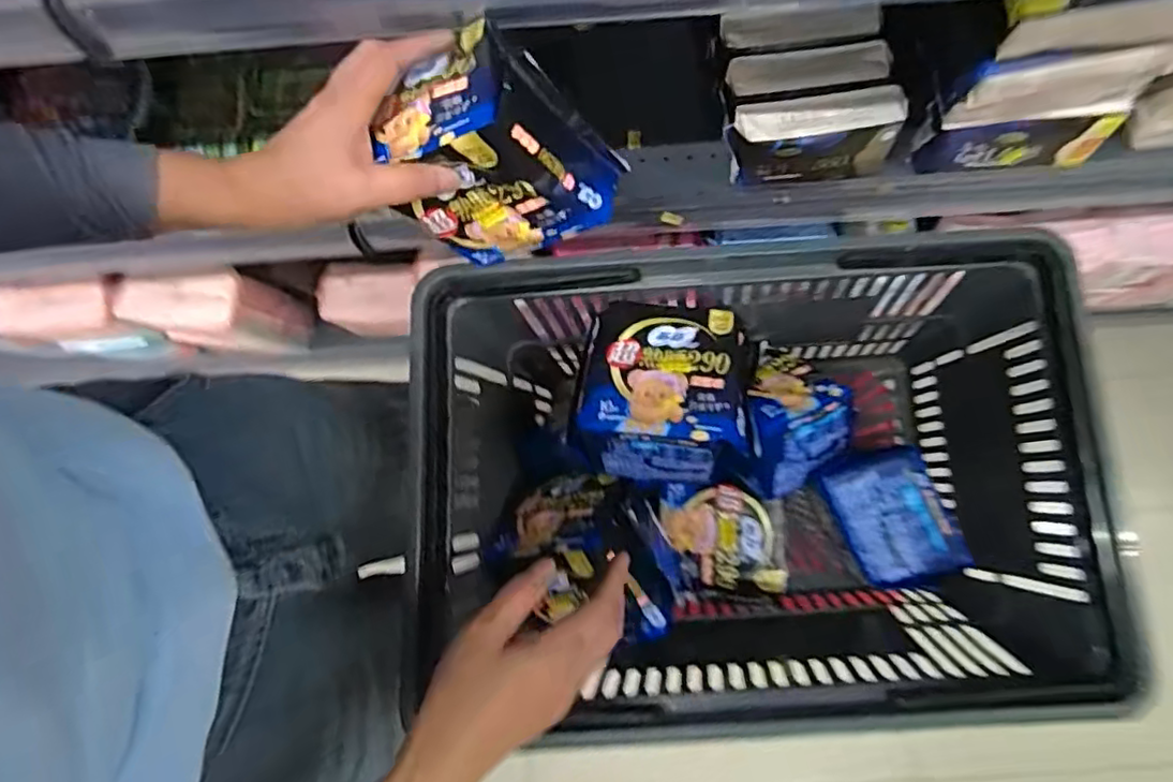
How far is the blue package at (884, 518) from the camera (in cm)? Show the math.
Opposite edges: (862, 457), (923, 580)
Real span ≈ 11.6 cm
Span in pixels = √((923 - 862)² + (580 - 457)²) = 137 px
Focal length ≈ 660 px
Depth = focal length × real span / span in pixels = 660 × 11.6 / 137 = 55.9 cm
